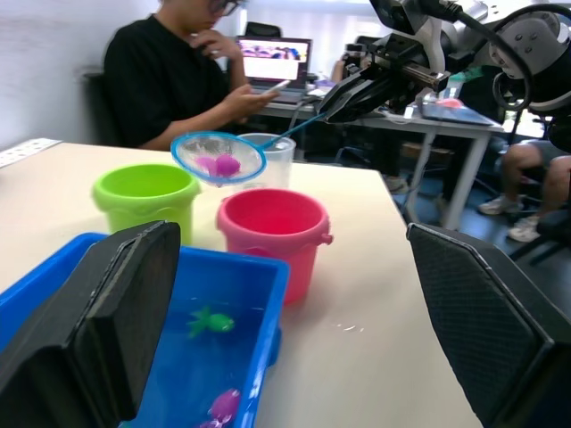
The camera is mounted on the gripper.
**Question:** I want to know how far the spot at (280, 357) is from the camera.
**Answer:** 315 mm

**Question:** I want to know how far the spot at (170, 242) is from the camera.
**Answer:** 91 mm

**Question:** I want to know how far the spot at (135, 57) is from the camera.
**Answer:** 911 mm

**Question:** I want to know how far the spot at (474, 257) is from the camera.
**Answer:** 72 mm

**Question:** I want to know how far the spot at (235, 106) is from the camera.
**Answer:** 903 mm

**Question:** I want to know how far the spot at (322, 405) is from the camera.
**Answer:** 276 mm

